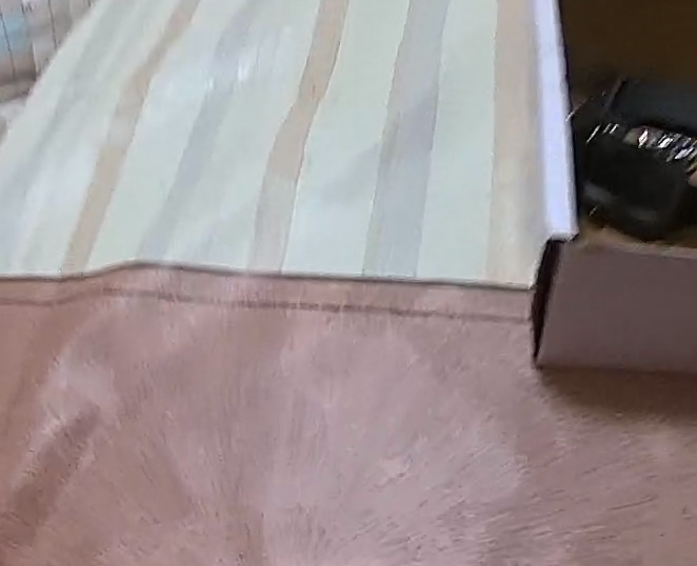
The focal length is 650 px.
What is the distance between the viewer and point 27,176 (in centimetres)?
26.4

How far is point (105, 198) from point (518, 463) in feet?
0.604

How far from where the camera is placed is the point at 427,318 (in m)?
0.196

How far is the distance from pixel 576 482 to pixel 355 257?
0.324 feet

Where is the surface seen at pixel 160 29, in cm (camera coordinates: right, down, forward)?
(-9.3, -12.9, 29.7)

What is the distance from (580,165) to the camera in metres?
0.192

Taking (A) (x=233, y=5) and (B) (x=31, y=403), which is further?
(A) (x=233, y=5)

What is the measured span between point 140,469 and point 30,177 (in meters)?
0.153

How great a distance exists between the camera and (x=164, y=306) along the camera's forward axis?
0.705ft

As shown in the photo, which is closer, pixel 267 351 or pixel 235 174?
pixel 267 351

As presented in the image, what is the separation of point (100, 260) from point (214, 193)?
4.9 centimetres

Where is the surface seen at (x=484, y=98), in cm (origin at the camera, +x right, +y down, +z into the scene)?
(5.0, -7.2, 23.5)

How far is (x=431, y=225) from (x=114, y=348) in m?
0.115

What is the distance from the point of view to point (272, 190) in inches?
9.07

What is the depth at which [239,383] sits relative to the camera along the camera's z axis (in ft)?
0.643

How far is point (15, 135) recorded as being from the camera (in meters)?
0.282

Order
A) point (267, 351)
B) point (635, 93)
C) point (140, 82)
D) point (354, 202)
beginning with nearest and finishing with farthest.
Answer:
point (635, 93) → point (267, 351) → point (354, 202) → point (140, 82)

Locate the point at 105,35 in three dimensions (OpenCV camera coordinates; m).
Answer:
(-0.126, -0.135, 0.306)

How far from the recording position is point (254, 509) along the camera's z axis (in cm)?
17.6

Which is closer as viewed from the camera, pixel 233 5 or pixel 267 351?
pixel 267 351

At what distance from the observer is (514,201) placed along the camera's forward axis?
0.692ft

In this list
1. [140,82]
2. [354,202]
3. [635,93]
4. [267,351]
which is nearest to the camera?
[635,93]

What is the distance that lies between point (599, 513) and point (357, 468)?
70 millimetres
